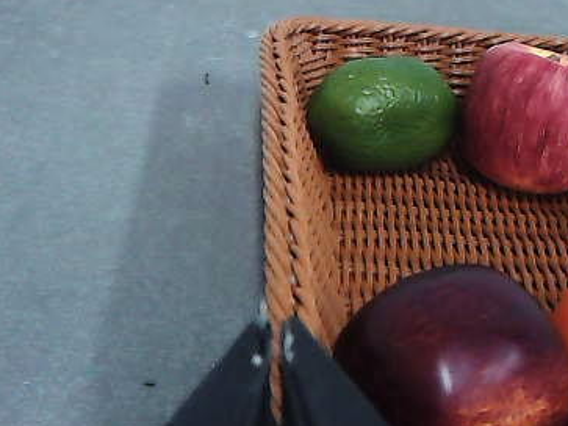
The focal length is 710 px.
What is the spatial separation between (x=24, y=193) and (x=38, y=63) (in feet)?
0.476

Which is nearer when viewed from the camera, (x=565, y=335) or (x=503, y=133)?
(x=565, y=335)

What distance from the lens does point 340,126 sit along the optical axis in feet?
1.108

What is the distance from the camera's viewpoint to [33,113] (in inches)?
15.88

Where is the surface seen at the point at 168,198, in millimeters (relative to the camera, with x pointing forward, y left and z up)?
(352, 57, 7)

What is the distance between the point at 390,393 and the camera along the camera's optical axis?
0.200 meters

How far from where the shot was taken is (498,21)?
1.995 feet

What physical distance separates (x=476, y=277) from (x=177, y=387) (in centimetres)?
11.5

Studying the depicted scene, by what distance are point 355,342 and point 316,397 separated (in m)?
0.120

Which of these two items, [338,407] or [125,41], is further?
[125,41]

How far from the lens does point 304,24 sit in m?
0.393

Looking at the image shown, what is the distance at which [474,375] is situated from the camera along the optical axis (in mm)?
194

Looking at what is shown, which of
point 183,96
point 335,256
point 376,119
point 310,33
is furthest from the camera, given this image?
point 183,96

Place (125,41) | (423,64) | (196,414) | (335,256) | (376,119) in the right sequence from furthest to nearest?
(125,41), (423,64), (376,119), (335,256), (196,414)

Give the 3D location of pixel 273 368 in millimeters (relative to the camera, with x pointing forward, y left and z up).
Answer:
(115, 2, -25)

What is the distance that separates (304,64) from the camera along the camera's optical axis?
391 mm

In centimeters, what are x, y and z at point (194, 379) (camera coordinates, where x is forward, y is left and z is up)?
(26.5, 3.3, -6.1)

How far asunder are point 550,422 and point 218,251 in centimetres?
16.5

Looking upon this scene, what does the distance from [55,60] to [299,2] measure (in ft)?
0.743

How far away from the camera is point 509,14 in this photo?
2.044ft

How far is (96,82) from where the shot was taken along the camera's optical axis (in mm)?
442

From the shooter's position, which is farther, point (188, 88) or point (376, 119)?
point (188, 88)

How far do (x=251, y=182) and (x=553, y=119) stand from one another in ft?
0.492
